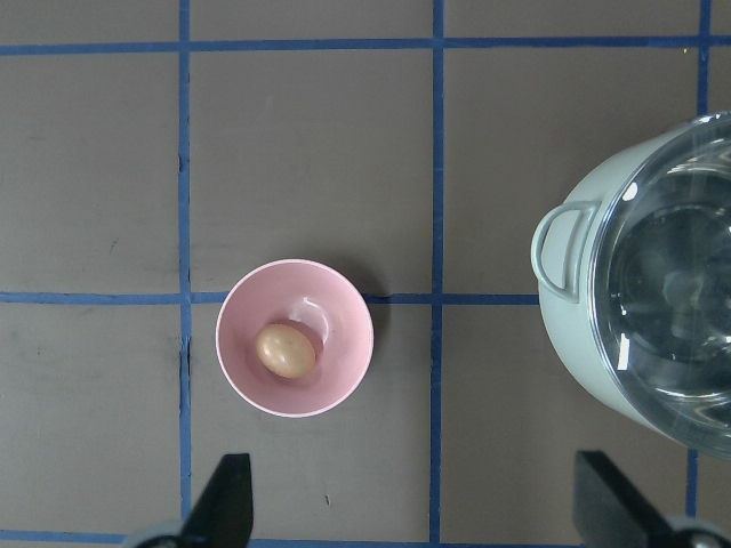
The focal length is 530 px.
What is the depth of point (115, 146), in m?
0.507
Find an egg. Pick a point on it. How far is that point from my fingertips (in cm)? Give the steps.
Where the fingertips would meet: at (409, 465), depth ≈ 16.0 cm
Egg: at (287, 348), depth ≈ 46.7 cm
Forward = object depth − fingertip depth = 46.7 − 16.0 = 30.7 cm
Right of the fingertips ≈ -8.5 cm
Down from the fingertips ≈ 0.9 cm
Distance = √(forward² + right² + down²) = √(30.7² + (-8.5)² + 0.9²) = 31.9 cm
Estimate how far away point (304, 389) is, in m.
0.480
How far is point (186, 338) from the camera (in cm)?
51.0
